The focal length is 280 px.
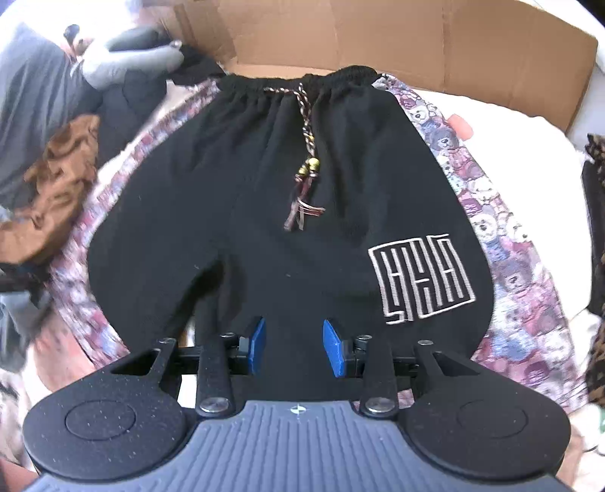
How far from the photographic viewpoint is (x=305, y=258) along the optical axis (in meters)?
0.27

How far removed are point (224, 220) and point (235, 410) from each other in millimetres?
271

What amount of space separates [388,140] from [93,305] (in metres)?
0.45

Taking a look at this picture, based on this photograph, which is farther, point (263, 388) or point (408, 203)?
point (408, 203)

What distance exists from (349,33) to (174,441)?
1.833ft

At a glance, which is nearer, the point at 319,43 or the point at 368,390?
the point at 368,390

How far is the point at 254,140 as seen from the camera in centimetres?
36.6

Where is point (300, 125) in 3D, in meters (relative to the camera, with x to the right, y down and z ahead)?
(0.001, -0.178, 0.350)

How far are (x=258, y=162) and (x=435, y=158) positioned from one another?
0.710 feet

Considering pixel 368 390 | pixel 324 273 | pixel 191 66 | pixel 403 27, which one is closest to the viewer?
pixel 368 390

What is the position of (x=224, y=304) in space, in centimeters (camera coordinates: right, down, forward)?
(-7.3, 4.6, 25.9)

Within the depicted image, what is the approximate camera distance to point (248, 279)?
10.52 inches

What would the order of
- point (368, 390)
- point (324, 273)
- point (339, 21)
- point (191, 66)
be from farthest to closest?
point (191, 66), point (339, 21), point (324, 273), point (368, 390)

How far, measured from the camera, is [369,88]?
35.1 cm

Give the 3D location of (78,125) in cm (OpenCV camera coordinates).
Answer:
(-52.1, -30.9, 44.8)

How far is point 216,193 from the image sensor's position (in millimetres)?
330

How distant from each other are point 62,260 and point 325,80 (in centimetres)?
54.0

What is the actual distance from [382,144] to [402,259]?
0.16 m

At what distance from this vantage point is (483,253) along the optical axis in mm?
226

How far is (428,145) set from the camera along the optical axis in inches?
11.72

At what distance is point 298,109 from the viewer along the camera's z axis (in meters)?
0.36

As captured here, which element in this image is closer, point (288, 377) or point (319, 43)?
point (288, 377)

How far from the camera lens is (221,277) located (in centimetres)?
27.1
